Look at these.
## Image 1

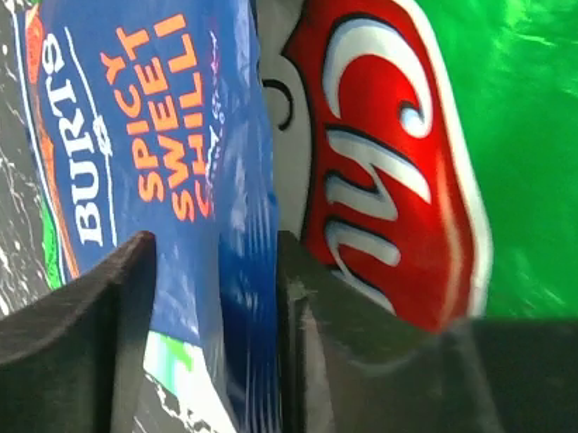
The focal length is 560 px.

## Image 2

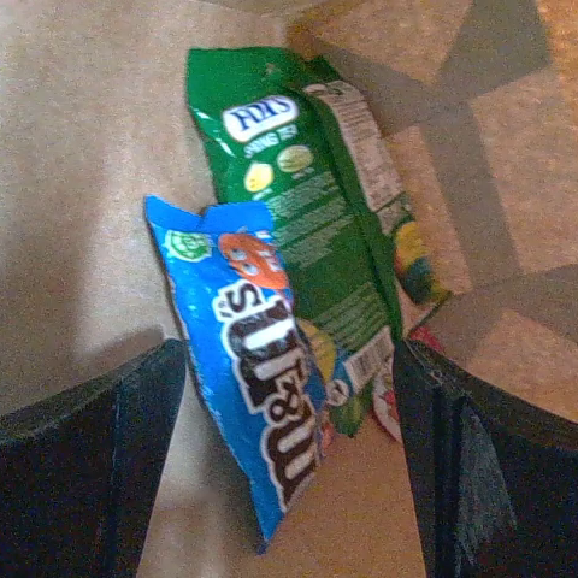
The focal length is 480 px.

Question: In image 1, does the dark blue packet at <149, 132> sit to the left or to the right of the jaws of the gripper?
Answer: Left.

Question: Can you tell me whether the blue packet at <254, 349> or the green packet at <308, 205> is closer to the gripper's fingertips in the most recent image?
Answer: The blue packet.

